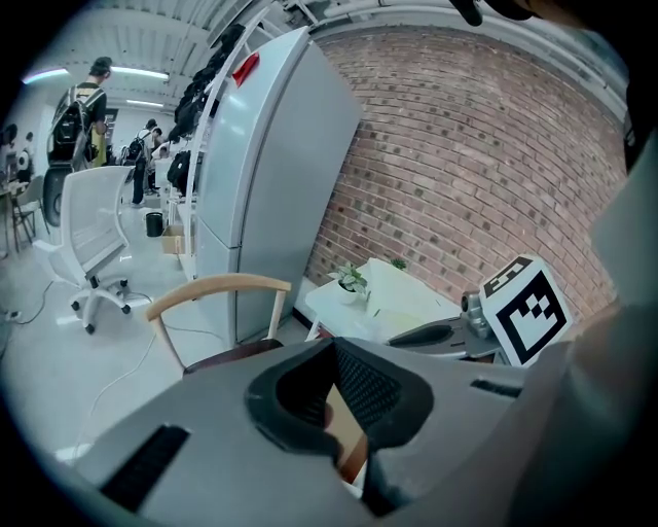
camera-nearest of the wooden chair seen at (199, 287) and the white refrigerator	the wooden chair
